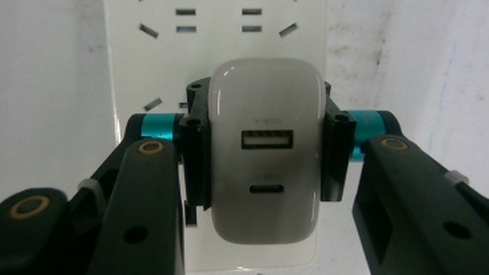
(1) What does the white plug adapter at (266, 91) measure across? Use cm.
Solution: Approximately 3.4 cm.
